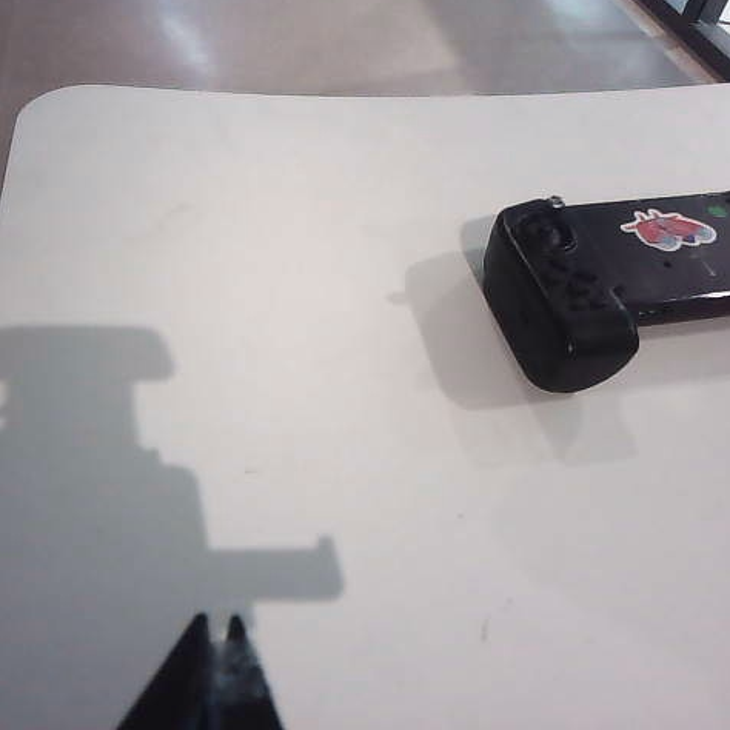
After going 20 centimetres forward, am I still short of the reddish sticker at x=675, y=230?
Yes.
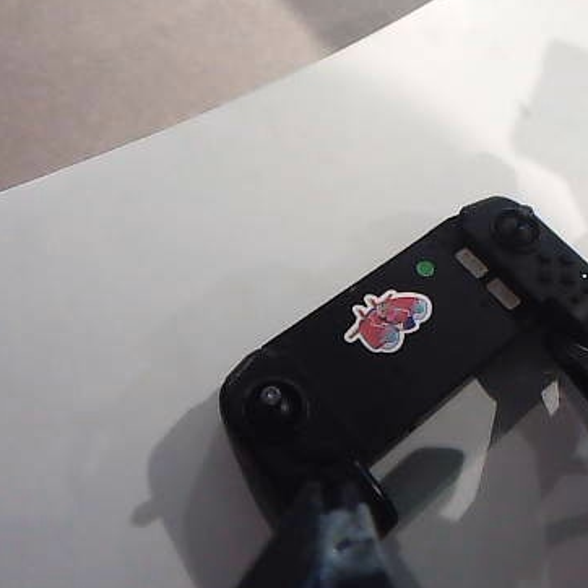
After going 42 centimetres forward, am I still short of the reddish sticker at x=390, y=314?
No.
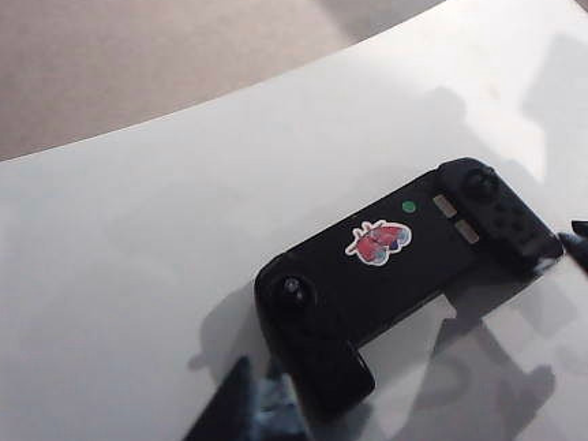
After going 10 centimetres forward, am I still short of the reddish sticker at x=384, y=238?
Yes.
